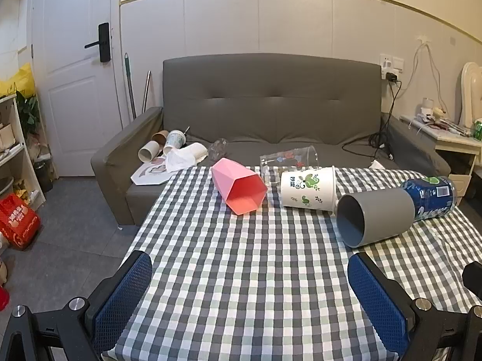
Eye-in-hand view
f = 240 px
If the image were wrongly displayed as its mirror image, which way would one look from the blue can seen at column 433, row 195 to find the white paper cup seen at column 308, row 188, left or right?
Answer: Right.
If this photo were mirrored horizontally, would the blue can seen at column 433, row 195 appear to the right or left of the white paper cup seen at column 308, row 188?
Answer: Left.
